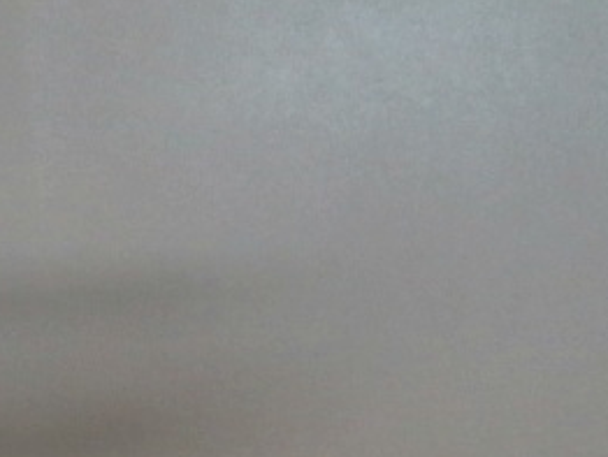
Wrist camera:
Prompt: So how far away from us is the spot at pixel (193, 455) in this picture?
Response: About 62.0 cm.

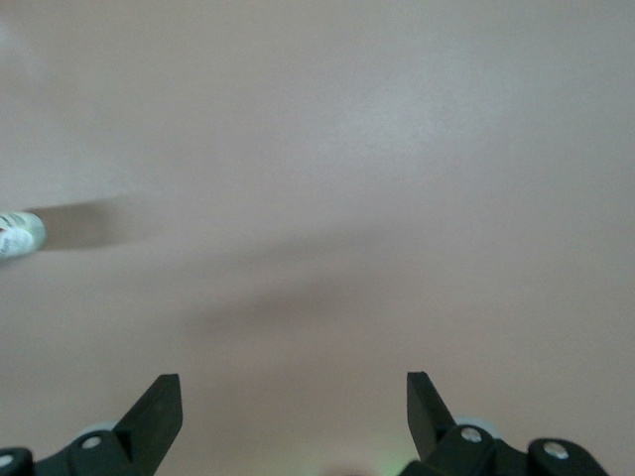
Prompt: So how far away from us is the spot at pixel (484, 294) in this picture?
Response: About 62.4 cm.

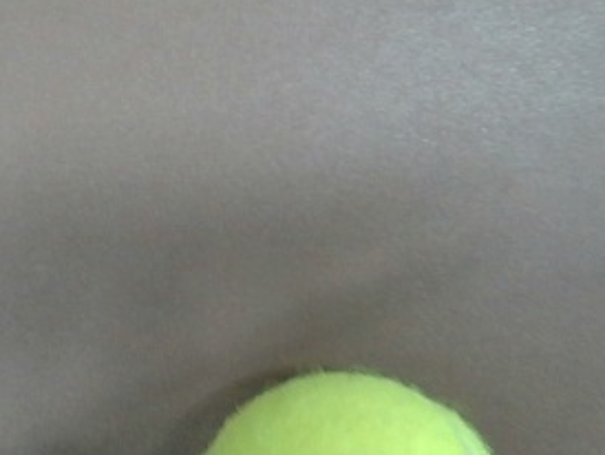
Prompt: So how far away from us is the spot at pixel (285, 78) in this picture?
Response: About 19.6 cm.

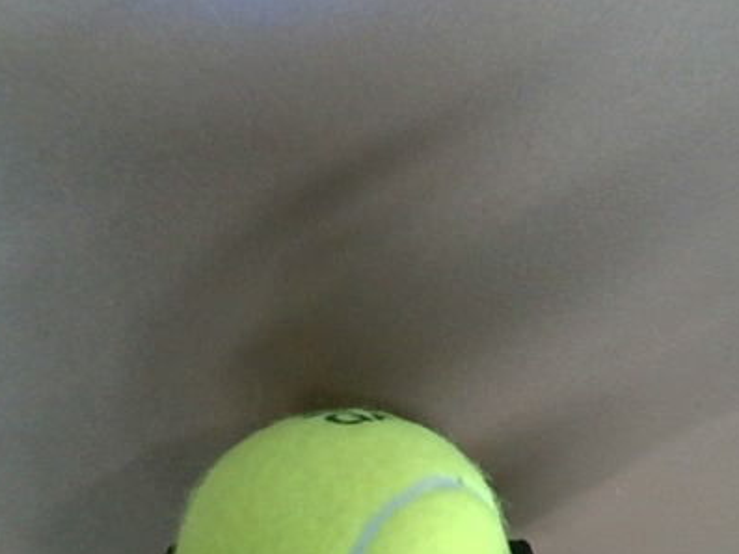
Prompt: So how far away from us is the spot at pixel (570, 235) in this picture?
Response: About 14.9 cm.

